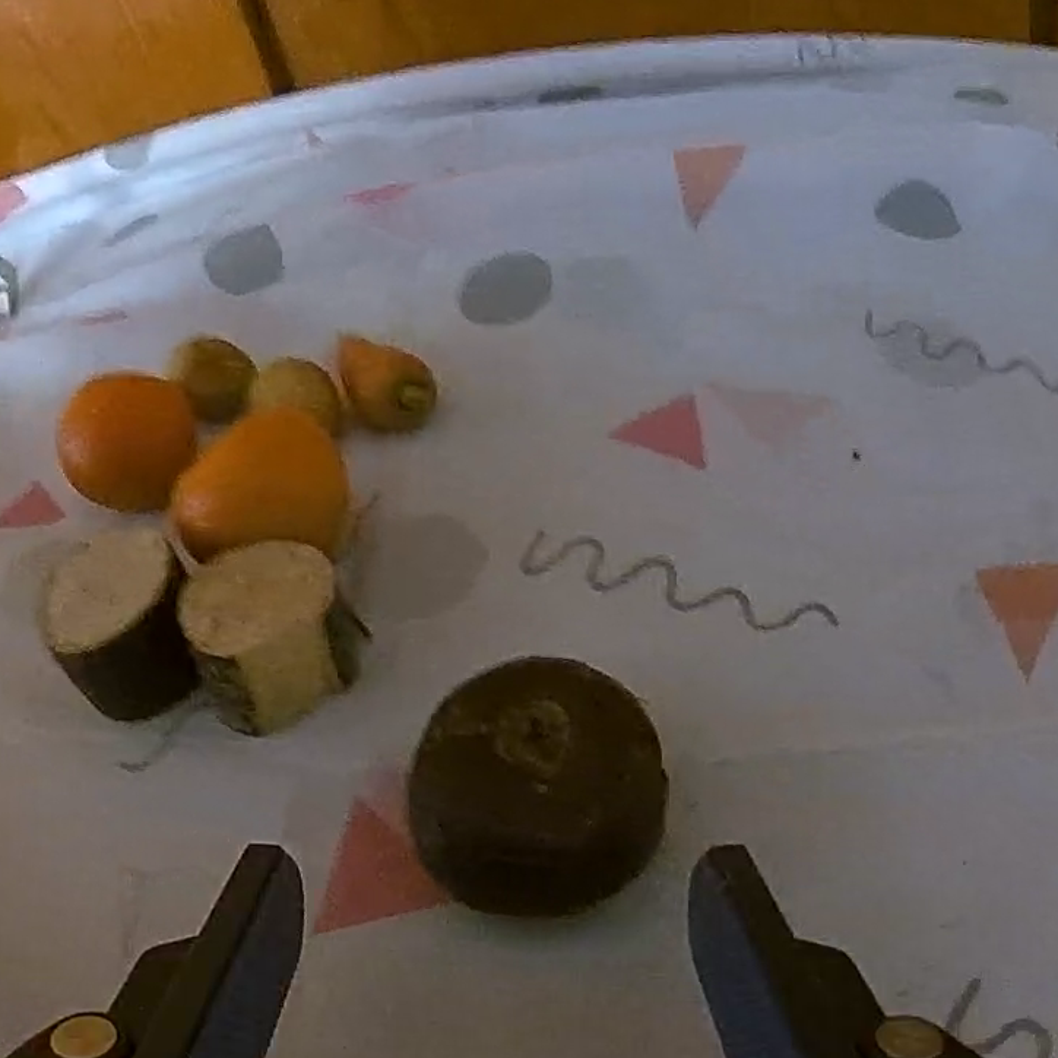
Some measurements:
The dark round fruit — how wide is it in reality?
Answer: 4.1 centimeters.
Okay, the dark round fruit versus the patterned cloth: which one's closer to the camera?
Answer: The dark round fruit.
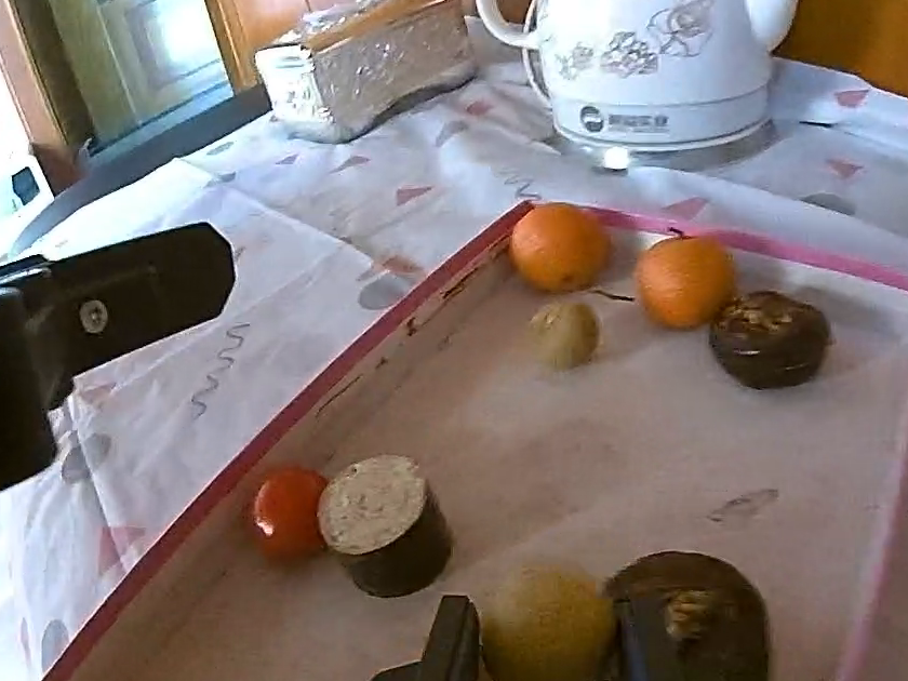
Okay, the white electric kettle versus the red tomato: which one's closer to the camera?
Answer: The red tomato.
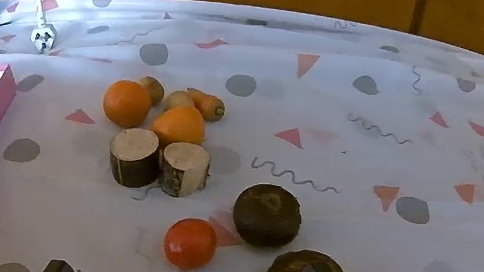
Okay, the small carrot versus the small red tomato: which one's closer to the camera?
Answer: The small red tomato.
